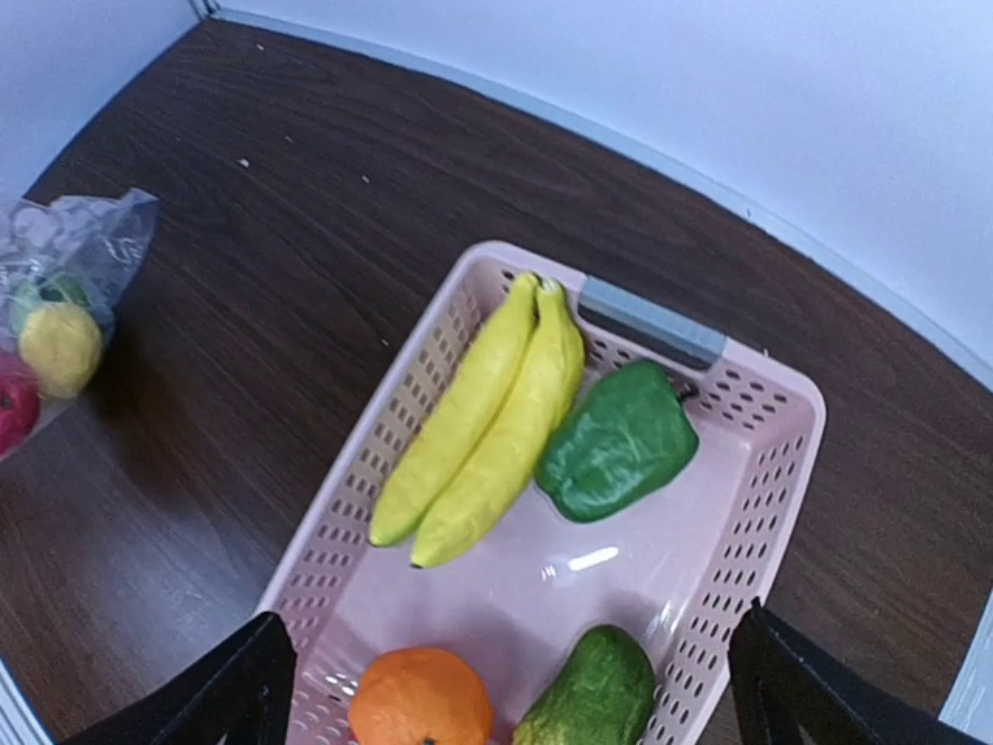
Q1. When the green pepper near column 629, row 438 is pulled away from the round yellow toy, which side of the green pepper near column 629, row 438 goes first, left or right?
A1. right

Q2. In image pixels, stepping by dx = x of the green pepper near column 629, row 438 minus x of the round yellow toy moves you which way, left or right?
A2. right

